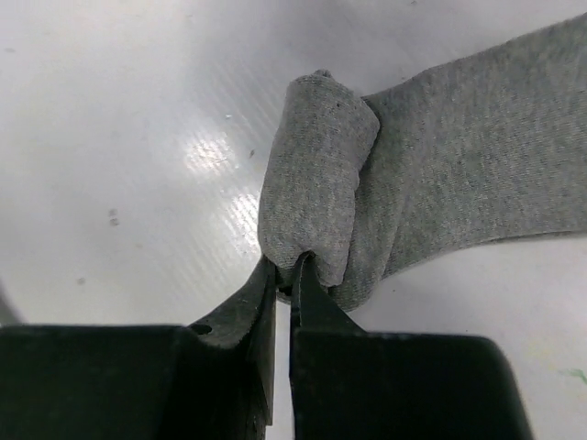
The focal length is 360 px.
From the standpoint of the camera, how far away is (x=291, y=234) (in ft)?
0.419

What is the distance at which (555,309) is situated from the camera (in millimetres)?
145

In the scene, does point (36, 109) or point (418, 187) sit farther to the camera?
point (36, 109)

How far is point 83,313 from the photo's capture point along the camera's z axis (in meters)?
0.197

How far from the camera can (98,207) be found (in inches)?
7.63

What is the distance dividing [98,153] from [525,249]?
0.212 m

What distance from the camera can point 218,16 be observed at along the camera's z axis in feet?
0.578

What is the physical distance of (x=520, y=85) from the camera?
0.142 meters

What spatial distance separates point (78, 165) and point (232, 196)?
3.67 inches

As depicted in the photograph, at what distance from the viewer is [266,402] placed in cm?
8.0

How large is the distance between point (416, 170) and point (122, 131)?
0.494ft

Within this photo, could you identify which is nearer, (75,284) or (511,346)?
(511,346)

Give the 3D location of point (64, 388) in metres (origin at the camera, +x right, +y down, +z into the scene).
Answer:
(-0.020, 0.015, 0.031)

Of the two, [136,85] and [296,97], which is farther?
[136,85]

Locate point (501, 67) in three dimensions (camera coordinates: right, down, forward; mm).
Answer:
(80, -60, 143)

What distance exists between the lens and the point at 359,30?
0.161 m

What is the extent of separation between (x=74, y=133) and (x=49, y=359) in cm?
20.3
